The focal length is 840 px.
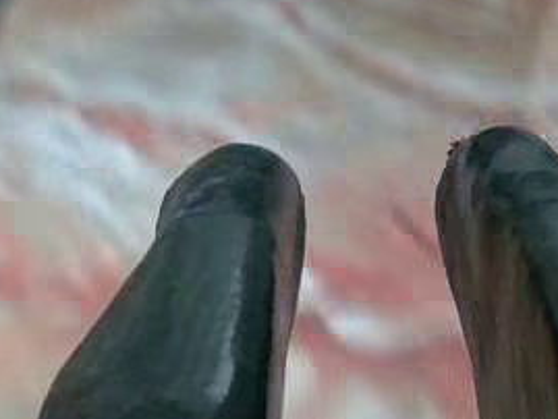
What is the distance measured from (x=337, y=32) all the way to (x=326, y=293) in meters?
0.34

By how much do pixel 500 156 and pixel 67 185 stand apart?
27.4cm

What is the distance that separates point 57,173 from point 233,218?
0.29 metres

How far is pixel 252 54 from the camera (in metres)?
0.52

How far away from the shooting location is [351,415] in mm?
228

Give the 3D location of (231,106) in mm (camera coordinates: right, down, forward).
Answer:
(-24, -52, 433)

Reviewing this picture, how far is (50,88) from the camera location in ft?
1.42

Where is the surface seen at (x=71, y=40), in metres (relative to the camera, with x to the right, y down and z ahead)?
(-0.120, -0.098, 0.505)

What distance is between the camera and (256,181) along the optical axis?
84 mm

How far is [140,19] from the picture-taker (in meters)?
0.56

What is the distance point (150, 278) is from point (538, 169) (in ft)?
0.13

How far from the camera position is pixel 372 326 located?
0.27m

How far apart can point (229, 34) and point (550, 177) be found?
489mm

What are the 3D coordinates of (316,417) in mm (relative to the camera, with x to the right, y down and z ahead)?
(10, 57, 227)

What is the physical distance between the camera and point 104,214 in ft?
1.05

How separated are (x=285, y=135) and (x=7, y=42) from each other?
0.615ft

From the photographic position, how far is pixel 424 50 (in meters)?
0.57

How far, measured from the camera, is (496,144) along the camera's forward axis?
0.09 m
